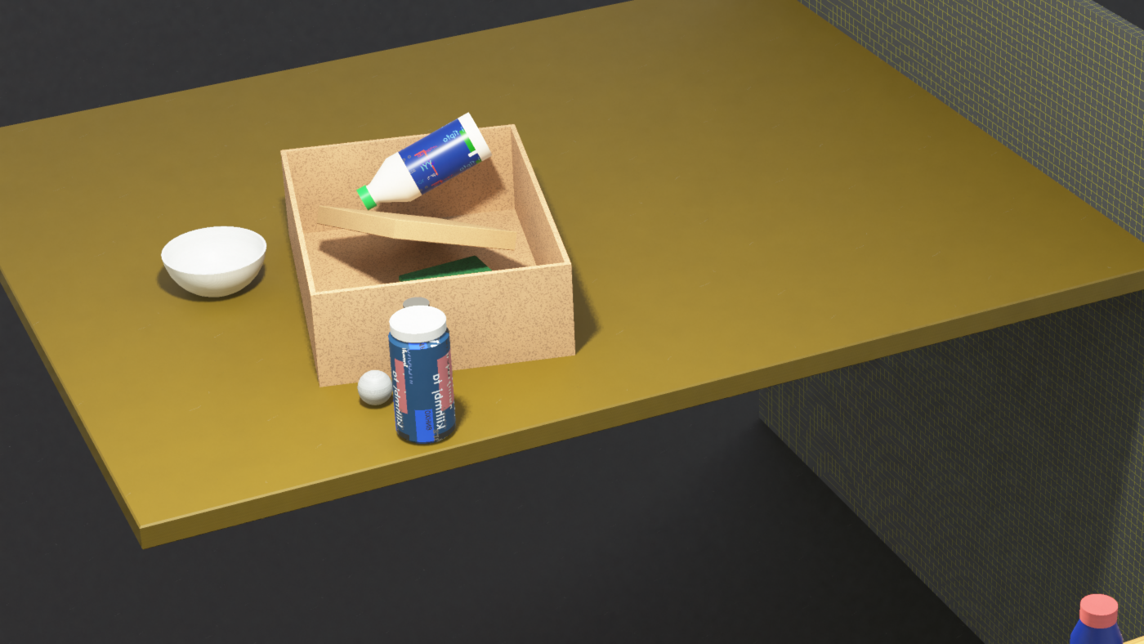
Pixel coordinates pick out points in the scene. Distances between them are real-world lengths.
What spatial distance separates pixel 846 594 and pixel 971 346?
0.507m

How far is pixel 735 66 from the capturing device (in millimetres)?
3775

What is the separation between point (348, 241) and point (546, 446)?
1177 millimetres

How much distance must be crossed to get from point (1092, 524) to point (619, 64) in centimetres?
94.9

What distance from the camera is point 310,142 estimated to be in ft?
11.815

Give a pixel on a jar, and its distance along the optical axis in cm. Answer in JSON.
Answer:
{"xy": [422, 374], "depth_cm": 284.0}

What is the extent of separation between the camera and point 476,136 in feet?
10.639

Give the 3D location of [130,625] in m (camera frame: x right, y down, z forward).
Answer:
(-0.680, 0.468, 4.019)

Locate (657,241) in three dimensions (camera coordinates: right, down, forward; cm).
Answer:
(10.8, -10.2, 329.8)

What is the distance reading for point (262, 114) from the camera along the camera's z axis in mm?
3690

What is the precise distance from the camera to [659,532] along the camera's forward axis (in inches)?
164.92

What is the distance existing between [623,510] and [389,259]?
1092 millimetres

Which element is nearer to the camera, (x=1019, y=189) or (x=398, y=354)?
(x=398, y=354)

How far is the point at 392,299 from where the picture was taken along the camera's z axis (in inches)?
117.02

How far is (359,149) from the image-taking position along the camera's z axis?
330.9 centimetres

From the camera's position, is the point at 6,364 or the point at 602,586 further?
the point at 6,364

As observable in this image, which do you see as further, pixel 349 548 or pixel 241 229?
pixel 349 548

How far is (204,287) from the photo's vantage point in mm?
3172

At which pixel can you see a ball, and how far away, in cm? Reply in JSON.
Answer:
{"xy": [375, 387], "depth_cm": 294.3}
